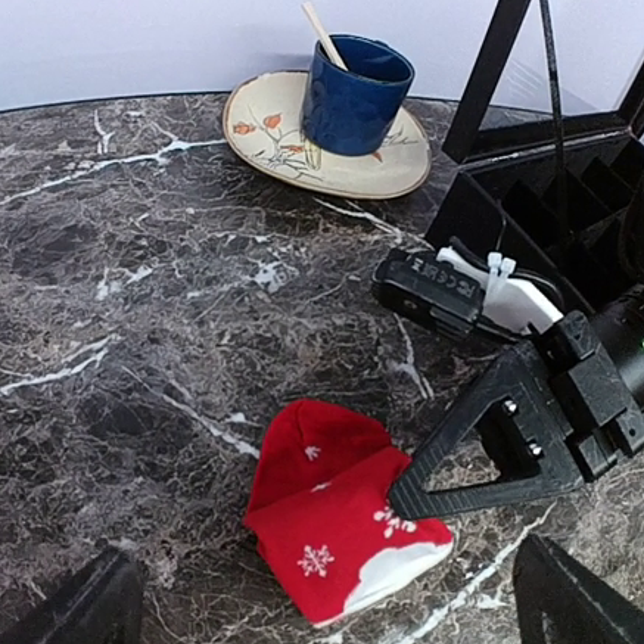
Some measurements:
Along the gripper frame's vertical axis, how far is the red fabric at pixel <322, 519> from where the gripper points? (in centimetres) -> 8.2 centimetres down.
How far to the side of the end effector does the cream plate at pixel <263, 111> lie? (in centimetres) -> 5.5 centimetres left.
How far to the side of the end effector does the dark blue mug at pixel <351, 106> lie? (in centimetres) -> 2.6 centimetres right.
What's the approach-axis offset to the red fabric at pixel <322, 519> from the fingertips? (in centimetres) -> 9.0 centimetres.
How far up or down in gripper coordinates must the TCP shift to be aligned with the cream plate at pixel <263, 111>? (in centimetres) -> 7.1 centimetres up.
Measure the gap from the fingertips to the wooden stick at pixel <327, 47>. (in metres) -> 0.418 metres.
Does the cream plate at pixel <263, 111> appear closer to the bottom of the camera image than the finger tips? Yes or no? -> No.
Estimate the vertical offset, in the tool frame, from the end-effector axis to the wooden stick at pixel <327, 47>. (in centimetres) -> 12.9 centimetres up.
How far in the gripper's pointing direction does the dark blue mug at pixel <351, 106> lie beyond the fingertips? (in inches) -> 14.6 inches.
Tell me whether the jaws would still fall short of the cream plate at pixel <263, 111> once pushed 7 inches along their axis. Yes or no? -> Yes.
